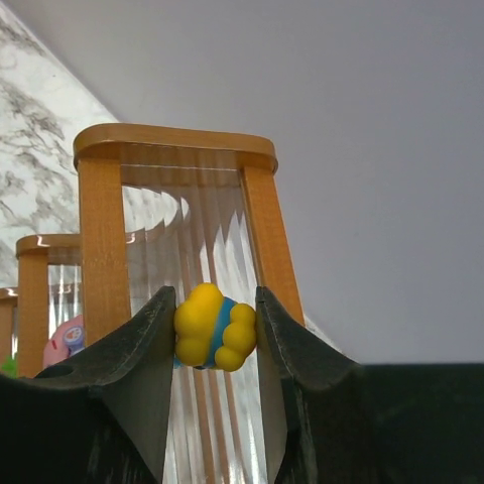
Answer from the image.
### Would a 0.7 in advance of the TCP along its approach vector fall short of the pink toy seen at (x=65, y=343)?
Yes.

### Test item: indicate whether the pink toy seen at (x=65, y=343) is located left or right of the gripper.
Left.

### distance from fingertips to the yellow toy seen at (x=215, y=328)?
0.7 in.

